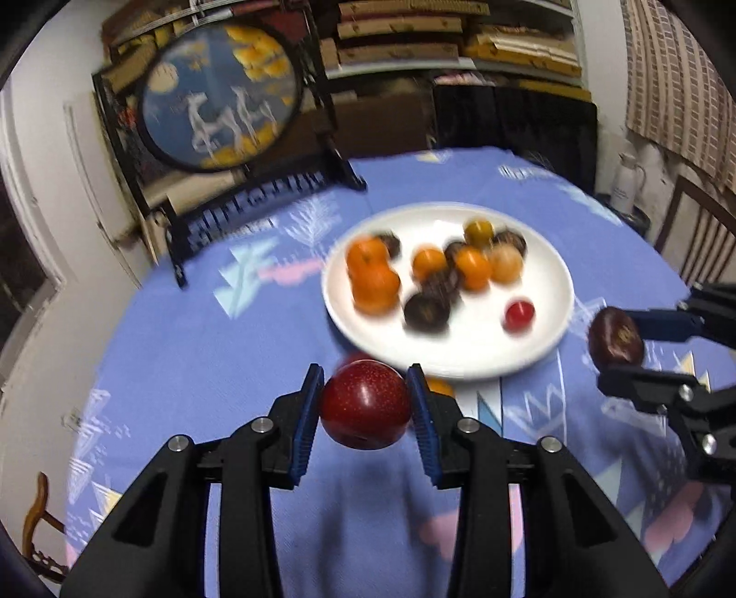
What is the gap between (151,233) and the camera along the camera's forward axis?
111.3 centimetres

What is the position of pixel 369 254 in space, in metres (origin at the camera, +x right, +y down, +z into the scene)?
(0.005, -0.048, 0.281)

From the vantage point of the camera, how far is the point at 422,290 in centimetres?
23.1

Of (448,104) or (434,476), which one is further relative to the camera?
(448,104)

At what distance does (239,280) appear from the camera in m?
0.366

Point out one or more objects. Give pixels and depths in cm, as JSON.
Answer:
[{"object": "red plum", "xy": [365, 405], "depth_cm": 10.0}, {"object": "white plate", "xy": [474, 353], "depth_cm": 22.2}]

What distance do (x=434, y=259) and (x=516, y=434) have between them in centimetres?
17.9

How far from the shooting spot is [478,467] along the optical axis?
60mm

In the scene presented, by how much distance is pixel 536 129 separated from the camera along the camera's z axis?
95.3 centimetres

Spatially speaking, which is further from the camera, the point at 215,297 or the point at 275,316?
the point at 215,297

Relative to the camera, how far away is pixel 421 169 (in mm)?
567

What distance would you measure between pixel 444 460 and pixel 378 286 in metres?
0.190

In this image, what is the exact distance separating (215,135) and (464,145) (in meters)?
1.054

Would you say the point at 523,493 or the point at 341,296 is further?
the point at 341,296

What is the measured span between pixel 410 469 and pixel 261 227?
1.504 feet

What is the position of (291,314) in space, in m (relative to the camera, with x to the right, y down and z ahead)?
(-0.078, 0.013, 0.299)

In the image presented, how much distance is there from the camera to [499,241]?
0.961ft

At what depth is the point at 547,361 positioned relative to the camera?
8.12 inches
